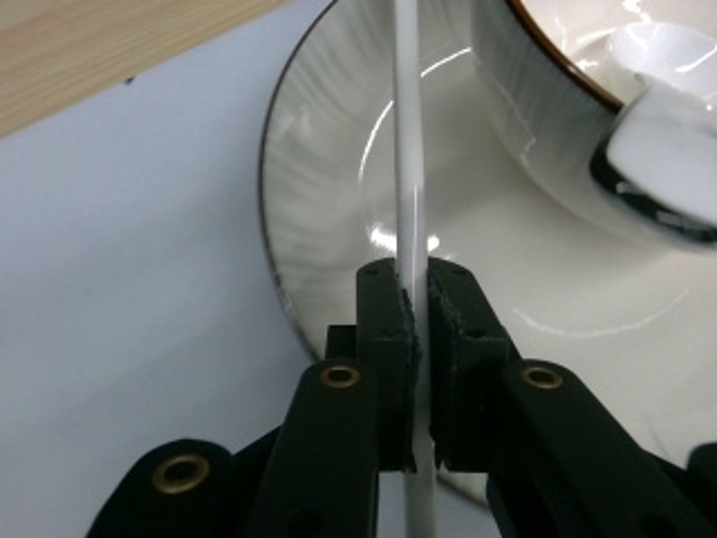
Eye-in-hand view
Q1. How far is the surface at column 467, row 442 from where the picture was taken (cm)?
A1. ~7.5 centimetres

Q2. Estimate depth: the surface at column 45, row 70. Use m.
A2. ~0.182 metres

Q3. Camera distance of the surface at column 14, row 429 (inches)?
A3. ~5.4 inches

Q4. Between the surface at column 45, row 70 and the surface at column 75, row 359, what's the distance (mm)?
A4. ~113 millimetres

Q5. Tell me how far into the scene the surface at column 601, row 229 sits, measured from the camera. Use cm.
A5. ~14.4 centimetres

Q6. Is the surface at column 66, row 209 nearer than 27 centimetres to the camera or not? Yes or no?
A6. Yes

